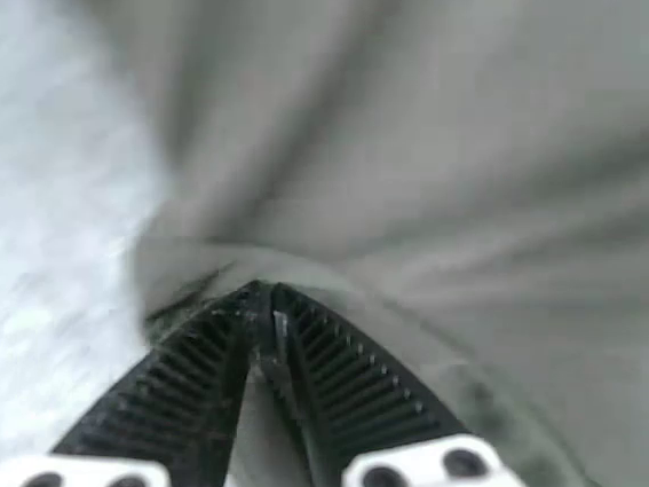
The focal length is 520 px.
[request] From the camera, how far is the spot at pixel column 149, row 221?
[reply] About 11.9 cm.
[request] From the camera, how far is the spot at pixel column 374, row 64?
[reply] About 11.8 cm.
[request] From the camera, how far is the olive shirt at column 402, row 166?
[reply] About 12.7 cm.
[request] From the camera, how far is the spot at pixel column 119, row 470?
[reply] About 7.4 cm.
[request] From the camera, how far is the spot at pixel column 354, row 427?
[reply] About 8.9 cm.
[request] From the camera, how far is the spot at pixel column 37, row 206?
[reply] About 11.5 cm.
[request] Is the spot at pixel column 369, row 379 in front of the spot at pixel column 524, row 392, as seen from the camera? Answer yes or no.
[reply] Yes.
